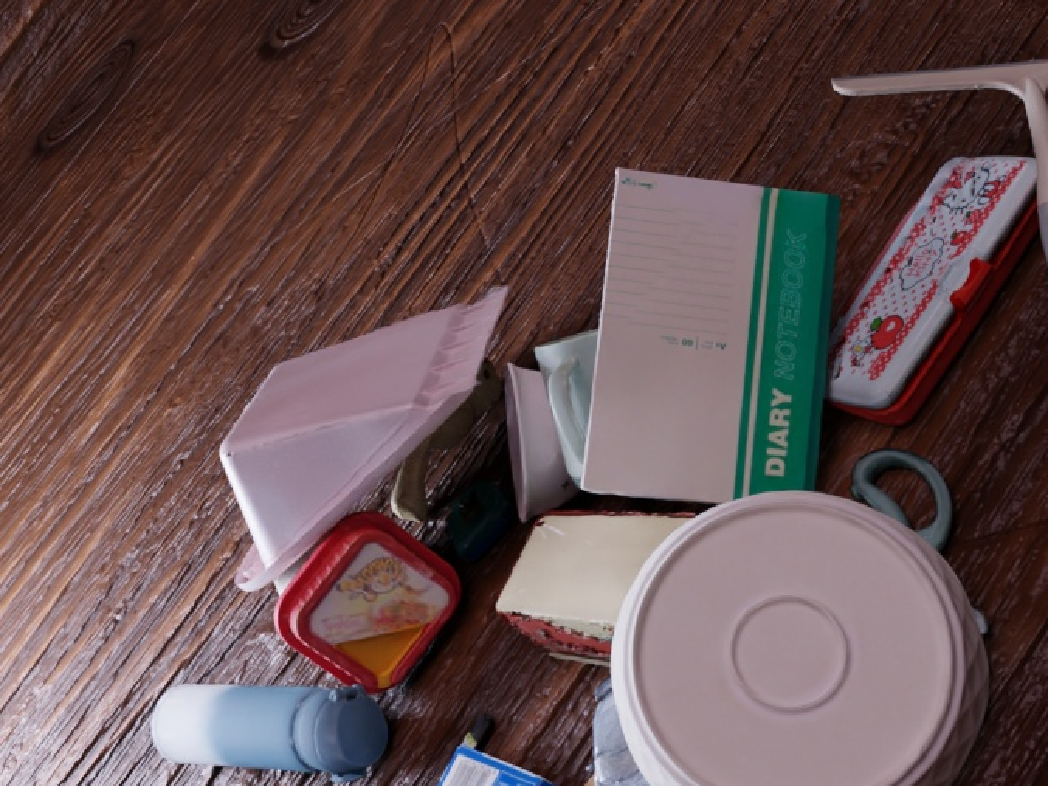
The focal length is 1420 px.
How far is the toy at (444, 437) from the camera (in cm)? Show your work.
Edge pixels: (490, 363), (398, 519)
True size ≈ 14.8 cm
Size in pixels = sqrt((490 - 398)^2 + (519 - 363)^2) = 181 px
Distance = focal length * true size / size in pixels = 1420 * 14.8 / 181 = 116.1 cm
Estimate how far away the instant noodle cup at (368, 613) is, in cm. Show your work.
Edge pixels: (414, 536), (322, 669)
True size ≈ 12.2 cm
Size in pixels = sqrt((414 - 322)^2 + (669 - 536)^2) = 162 px
Distance = focal length * true size / size in pixels = 1420 * 12.2 / 162 = 106.9 cm
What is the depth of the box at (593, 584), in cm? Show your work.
Edge pixels: (641, 513), (558, 659)
True size ≈ 10.8 cm
Size in pixels = sqrt((641 - 558)^2 + (659 - 513)^2) = 168 px
Distance = focal length * true size / size in pixels = 1420 * 10.8 / 168 = 91.3 cm
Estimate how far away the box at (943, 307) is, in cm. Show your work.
Edge pixels: (1019, 156), (851, 414)
True size ≈ 20.1 cm
Size in pixels = sqrt((1019 - 851)^2 + (414 - 156)^2) = 308 px
Distance = focal length * true size / size in pixels = 1420 * 20.1 / 308 = 92.7 cm
